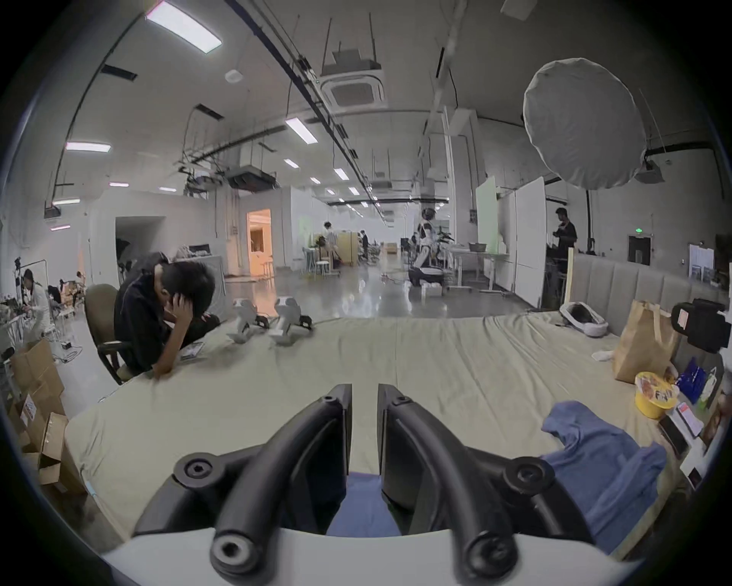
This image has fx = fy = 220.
How far apart are the surface at <418, 169> and the surface at <248, 225> in real space, point to point, in m?
6.21
How far apart are the surface at <351, 309> and the surface at <212, 170> in real space, point to point, in m?
6.22
How far apart are the surface at <414, 314> and the surface at <182, 239> in real space, point to point, in m?
6.64
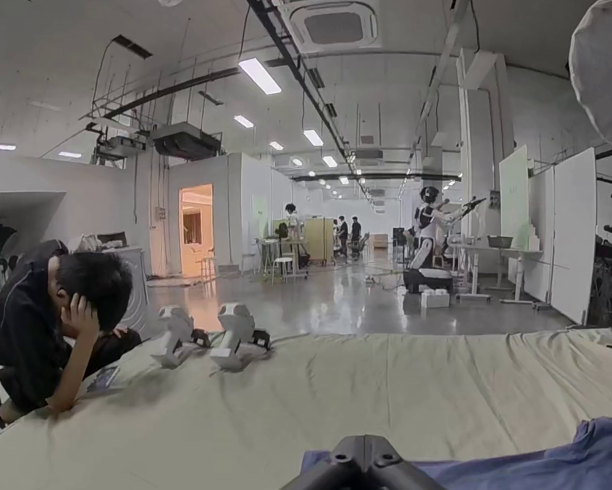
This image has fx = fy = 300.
How far apart are the surface at <219, 86> and the surface at <610, 465> in real space, point to point, in m?
7.58
How far apart are the surface at <270, 366> and the surface at <376, 242> in real space, point to point, in m?
6.26
How far apart are the surface at <347, 130> and the surface at <177, 232> in real space, point to point, in m?
4.95
